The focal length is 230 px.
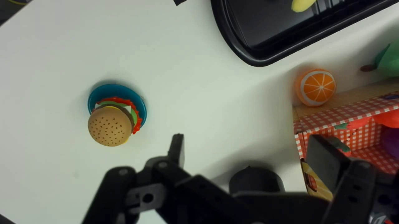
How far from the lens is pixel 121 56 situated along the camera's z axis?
0.355 metres

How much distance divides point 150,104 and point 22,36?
211 mm

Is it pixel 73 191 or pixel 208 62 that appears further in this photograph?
pixel 73 191

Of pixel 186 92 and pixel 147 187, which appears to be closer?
pixel 147 187

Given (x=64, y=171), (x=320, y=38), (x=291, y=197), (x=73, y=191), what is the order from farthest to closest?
(x=73, y=191) → (x=64, y=171) → (x=320, y=38) → (x=291, y=197)

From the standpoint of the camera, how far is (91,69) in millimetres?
365

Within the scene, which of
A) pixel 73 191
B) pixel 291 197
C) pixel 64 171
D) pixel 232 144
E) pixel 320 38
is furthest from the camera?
pixel 73 191

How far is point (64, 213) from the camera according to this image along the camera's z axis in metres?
0.545

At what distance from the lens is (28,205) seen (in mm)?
530

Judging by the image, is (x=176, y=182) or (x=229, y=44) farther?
(x=229, y=44)

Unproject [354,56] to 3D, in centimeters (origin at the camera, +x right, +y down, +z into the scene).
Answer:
(24.0, -8.8, 35.6)

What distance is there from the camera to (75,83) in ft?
1.238

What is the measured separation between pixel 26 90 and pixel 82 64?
114 mm

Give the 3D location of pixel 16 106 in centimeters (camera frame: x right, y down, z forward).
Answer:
(-32.1, -1.0, 39.9)

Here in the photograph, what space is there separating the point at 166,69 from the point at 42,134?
27.3 centimetres

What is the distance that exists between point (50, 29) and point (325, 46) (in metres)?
0.411

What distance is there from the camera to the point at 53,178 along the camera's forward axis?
0.487 meters

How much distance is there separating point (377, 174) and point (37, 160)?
547 mm

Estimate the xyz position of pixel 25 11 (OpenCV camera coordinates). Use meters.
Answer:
(-0.247, -0.143, 0.323)

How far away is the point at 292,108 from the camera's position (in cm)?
40.0

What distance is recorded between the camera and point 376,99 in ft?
1.046

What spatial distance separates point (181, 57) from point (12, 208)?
1.795 ft

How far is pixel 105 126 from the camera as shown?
0.341 m
